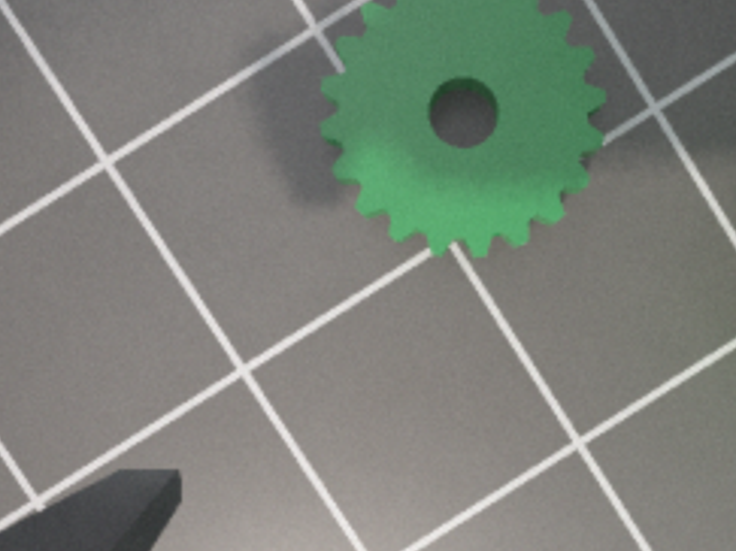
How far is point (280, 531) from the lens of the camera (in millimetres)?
202

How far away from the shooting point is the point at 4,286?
0.680 ft

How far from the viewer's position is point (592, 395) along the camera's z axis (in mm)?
198

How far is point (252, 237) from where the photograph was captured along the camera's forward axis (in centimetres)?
20.4

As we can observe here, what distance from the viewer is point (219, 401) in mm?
204

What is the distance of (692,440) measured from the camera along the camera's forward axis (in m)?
0.20

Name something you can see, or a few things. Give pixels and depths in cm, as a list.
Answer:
- gear [480, 62]: 18.9 cm

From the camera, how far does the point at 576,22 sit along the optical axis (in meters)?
0.20

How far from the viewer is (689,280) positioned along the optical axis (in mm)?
197
